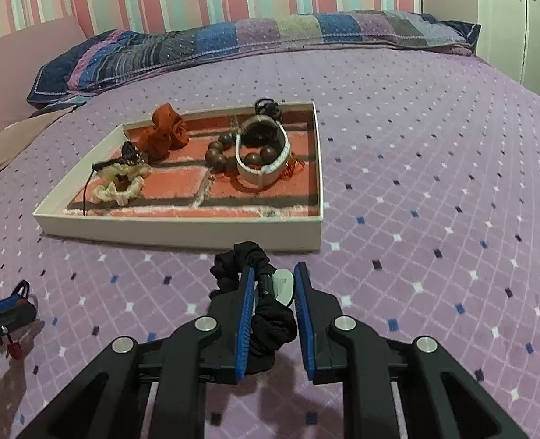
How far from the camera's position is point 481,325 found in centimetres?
13.3

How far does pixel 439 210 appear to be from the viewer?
22.1cm

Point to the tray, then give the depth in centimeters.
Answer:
(183, 230), 20.6 centimeters

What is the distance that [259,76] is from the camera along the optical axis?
1.982ft

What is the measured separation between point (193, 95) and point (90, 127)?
0.932ft

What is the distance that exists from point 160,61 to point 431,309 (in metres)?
1.150

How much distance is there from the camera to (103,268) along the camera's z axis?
0.695 ft

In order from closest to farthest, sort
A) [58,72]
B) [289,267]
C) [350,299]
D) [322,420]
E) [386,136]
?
[322,420] < [350,299] < [289,267] < [386,136] < [58,72]

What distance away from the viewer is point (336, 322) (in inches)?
2.96

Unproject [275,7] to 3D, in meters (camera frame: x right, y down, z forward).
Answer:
(0.032, -1.248, 1.242)

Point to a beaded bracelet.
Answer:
(223,153)

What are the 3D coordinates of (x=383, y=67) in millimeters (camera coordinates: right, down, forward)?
(316, -417, 616)

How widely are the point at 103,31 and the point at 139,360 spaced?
2.059m

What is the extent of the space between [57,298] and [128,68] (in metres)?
1.078

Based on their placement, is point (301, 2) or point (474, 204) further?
point (301, 2)

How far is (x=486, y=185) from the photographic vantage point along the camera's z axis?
0.236 meters

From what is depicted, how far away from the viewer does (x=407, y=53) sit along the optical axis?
778 millimetres

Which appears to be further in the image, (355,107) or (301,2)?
(301,2)

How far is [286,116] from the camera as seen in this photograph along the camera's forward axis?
373mm
